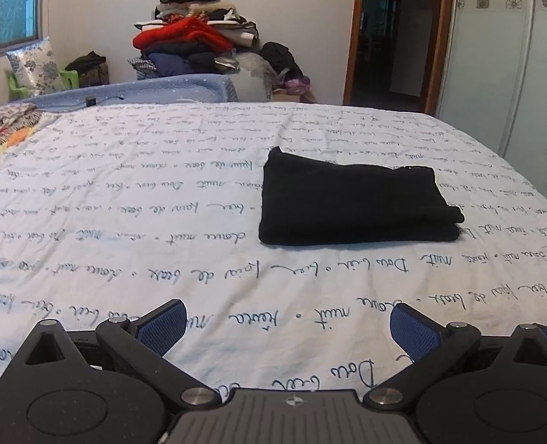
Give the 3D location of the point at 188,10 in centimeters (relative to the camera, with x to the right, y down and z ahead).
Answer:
(-64.6, -154.8, 192.3)

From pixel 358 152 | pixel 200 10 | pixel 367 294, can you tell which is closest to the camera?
pixel 367 294

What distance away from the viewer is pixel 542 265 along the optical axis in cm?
31.6

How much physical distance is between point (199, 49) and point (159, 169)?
5.858 ft

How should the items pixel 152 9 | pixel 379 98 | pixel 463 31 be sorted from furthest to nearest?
pixel 379 98
pixel 152 9
pixel 463 31

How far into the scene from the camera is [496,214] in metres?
0.42

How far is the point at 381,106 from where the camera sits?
3406mm

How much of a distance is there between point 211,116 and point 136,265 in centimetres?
55.0

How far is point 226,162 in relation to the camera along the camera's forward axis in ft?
1.74

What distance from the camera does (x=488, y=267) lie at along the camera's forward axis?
12.53 inches

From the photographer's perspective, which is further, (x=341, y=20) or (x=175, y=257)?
(x=341, y=20)

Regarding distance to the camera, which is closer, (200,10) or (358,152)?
(358,152)

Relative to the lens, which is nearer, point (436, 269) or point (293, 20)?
point (436, 269)

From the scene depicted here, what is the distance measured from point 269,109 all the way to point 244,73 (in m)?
1.51

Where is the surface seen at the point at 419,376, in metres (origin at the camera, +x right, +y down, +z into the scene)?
(0.035, 0.037, 0.065)

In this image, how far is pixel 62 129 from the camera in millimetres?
721

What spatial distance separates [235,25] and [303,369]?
7.890ft

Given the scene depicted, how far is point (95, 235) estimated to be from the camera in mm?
353

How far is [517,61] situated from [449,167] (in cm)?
75.4

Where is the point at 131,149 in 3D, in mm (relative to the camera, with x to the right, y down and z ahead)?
(-281, -142, 578)

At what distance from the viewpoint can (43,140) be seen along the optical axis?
65.1cm

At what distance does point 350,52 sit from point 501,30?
1.75m

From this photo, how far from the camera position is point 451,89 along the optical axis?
140.5 cm
